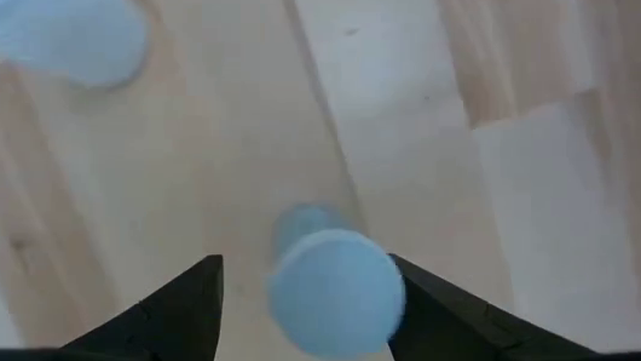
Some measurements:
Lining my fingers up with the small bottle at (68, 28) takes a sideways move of six centimetres to the left.
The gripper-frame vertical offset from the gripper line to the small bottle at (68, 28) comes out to six centimetres up.
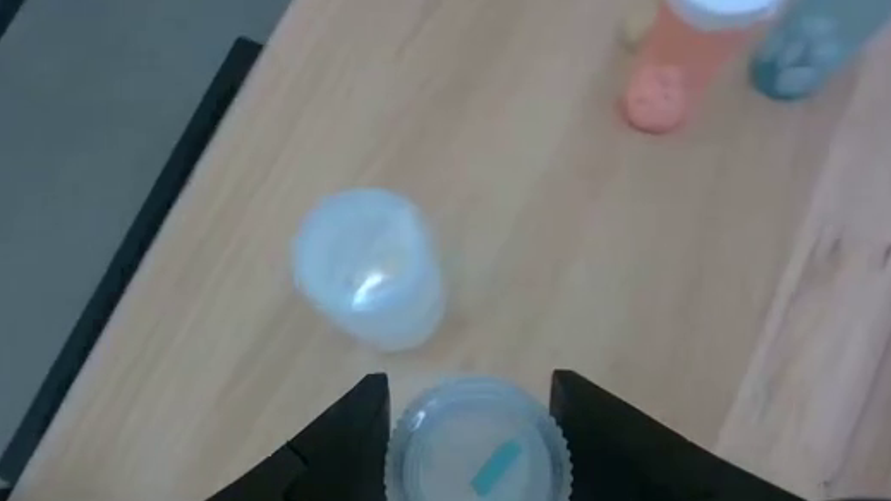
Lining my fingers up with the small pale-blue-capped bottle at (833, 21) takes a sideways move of eleven centimetres to the right.
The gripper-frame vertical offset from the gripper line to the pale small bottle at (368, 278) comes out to two centimetres up.
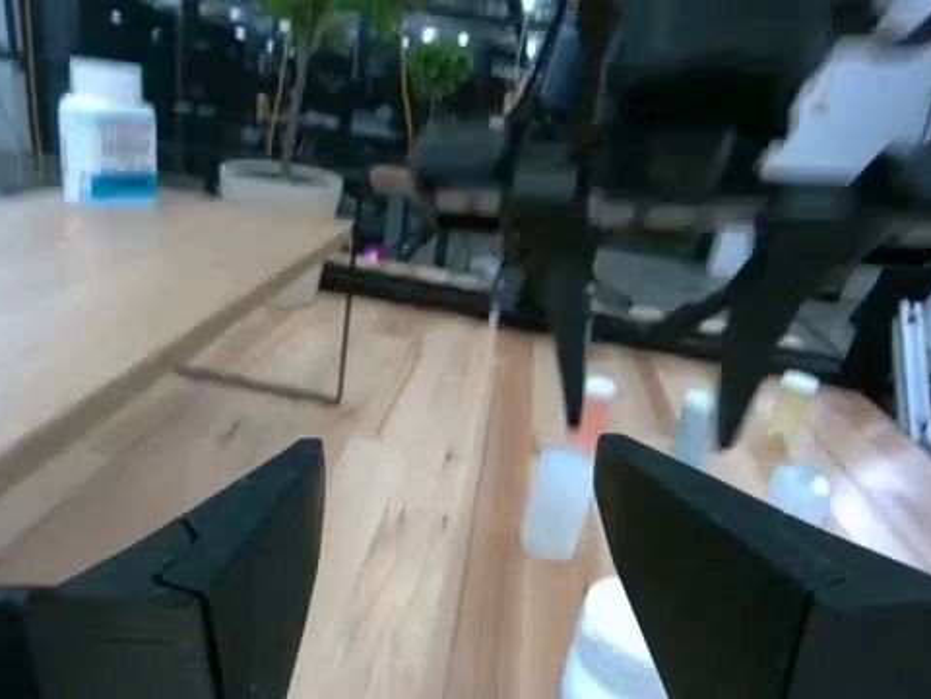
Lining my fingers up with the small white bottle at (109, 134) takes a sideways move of nineteen centimetres to the left.
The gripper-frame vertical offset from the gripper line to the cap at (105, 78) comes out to eight centimetres up.
